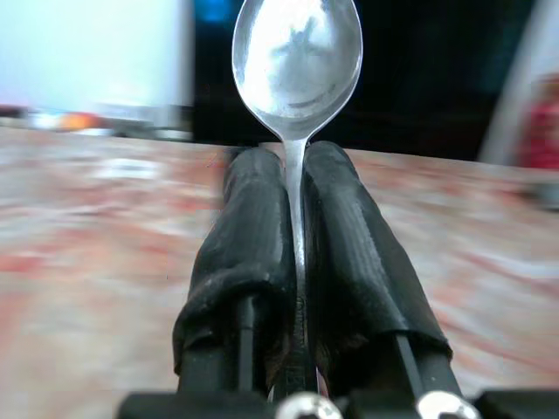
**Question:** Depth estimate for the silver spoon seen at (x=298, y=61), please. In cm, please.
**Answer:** 10.8 cm.

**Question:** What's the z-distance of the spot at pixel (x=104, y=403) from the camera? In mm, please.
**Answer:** 216 mm.

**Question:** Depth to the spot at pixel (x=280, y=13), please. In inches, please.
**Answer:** 4.2 in.

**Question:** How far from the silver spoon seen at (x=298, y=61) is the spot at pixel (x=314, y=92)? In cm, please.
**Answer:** 1.1 cm.

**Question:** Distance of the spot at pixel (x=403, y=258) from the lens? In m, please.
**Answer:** 0.073 m.

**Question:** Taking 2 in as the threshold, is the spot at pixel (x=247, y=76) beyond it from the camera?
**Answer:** Yes.

